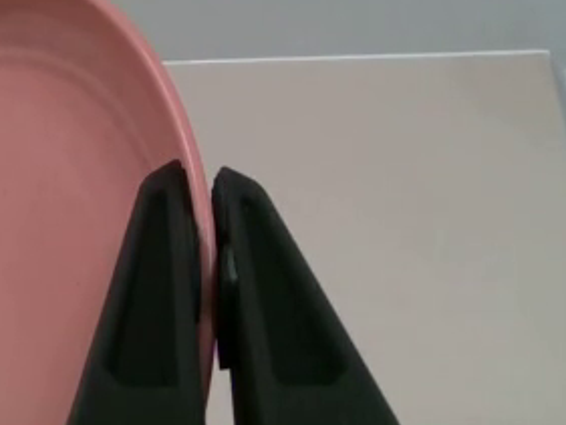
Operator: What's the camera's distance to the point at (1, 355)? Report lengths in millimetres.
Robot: 153 millimetres
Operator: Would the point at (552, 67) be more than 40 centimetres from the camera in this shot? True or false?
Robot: True
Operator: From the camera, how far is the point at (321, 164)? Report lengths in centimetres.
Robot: 60.7 centimetres
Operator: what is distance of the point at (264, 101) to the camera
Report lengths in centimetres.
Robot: 70.3 centimetres
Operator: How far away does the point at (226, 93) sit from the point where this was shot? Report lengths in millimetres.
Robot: 728 millimetres
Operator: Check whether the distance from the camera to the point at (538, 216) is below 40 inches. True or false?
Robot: True
